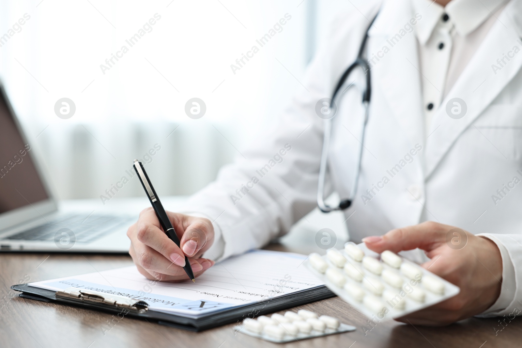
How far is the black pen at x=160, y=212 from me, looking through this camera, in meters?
About 0.543 m
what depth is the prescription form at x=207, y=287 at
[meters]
About 0.526 m
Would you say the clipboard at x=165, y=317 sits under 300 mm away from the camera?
No
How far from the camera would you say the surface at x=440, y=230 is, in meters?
About 0.457 m
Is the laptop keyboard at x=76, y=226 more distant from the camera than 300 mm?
Yes
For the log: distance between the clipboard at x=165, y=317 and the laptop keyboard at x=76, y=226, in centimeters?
About 39.1 cm
